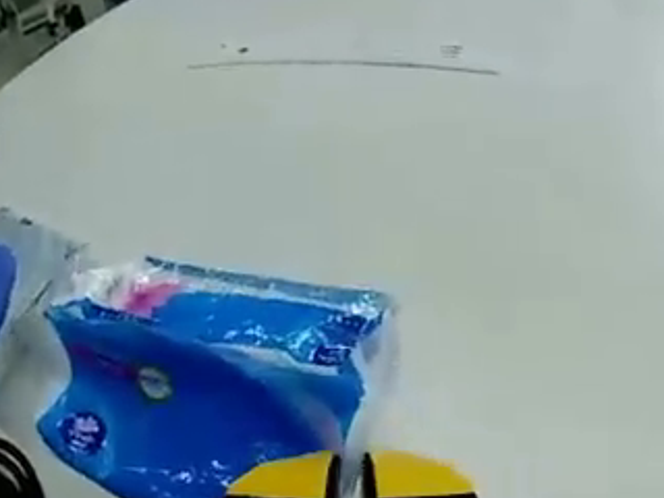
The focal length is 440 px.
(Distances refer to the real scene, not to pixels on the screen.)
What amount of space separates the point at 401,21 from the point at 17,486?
1.786 feet

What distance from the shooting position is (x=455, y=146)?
283 mm

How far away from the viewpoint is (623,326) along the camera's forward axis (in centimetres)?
17.7

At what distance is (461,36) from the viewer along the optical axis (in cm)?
41.4

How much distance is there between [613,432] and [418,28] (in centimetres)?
43.9

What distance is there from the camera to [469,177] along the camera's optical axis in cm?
26.0

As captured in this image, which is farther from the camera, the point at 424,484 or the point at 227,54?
the point at 227,54

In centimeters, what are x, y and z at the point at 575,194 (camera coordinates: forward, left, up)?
(24.0, -15.0, 3.5)

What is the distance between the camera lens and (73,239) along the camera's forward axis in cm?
27.0

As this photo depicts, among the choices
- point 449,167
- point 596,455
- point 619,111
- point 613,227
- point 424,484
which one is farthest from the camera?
point 619,111

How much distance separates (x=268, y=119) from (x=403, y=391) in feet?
0.79

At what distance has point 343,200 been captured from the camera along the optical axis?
0.26 m

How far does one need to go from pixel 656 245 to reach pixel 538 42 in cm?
29.2

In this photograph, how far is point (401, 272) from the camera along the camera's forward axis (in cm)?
21.8

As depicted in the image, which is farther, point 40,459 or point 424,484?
point 40,459

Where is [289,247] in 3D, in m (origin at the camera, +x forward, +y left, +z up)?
(0.240, 0.023, 0.001)

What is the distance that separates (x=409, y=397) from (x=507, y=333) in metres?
0.06

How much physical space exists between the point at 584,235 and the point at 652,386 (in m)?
0.10

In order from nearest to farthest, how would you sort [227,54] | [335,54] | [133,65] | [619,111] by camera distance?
[619,111] < [335,54] < [227,54] < [133,65]

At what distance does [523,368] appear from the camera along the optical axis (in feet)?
0.57

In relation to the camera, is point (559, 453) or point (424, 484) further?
point (559, 453)

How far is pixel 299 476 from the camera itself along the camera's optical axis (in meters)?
0.09

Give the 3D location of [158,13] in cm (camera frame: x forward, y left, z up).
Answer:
(67.7, 31.8, 43.3)
